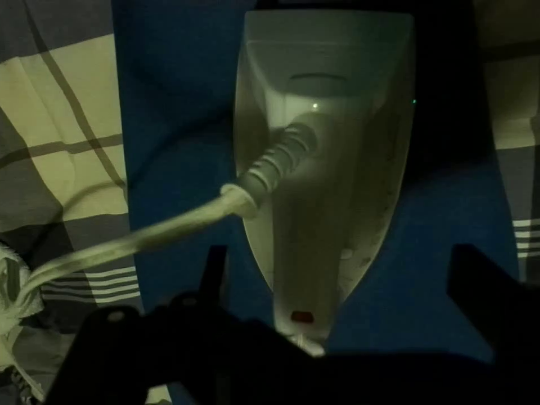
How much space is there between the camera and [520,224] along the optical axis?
1.026ft

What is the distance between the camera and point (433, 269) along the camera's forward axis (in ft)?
1.103

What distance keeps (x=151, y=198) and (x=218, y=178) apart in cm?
6.6

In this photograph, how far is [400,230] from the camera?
32.3cm

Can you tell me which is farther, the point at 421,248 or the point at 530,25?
the point at 421,248

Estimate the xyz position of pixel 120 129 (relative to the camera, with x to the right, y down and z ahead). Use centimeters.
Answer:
(-11.9, -5.8, 32.6)

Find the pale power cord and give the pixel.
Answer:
(171, 225)

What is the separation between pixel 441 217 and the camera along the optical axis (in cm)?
31.3

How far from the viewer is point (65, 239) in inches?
15.97

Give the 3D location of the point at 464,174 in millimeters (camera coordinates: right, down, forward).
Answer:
(138, -20, 294)

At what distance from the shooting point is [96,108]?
1.053 ft

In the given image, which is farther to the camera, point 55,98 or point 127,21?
point 55,98

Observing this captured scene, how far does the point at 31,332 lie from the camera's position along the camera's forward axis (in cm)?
49.1

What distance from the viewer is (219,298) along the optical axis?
4.97 inches

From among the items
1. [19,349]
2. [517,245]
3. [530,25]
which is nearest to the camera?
[530,25]

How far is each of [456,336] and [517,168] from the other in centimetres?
16.2

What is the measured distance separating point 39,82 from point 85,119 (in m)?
0.043

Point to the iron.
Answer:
[329,62]

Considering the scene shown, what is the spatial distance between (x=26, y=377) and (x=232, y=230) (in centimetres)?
39.0
